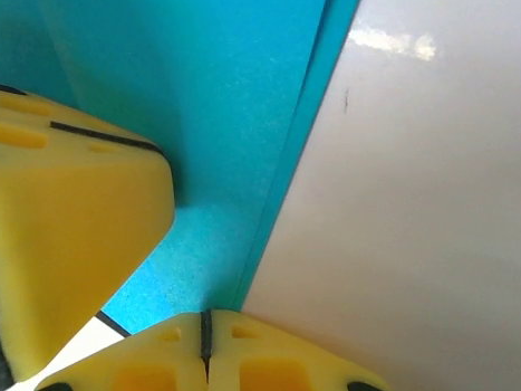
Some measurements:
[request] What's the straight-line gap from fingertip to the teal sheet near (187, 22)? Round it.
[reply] Around 0.06 m.
